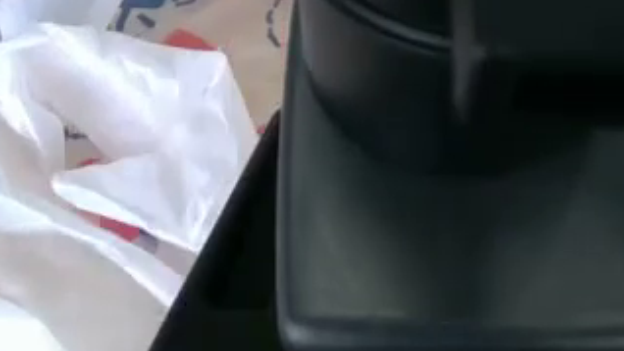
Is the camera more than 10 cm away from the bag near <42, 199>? yep
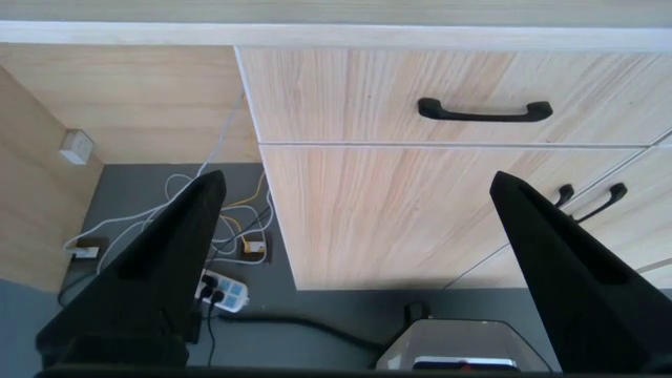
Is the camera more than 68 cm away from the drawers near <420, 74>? nope
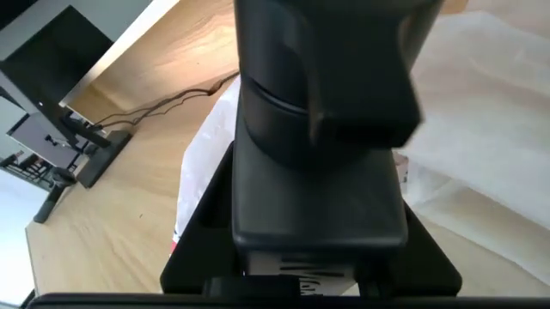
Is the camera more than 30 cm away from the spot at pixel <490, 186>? nope
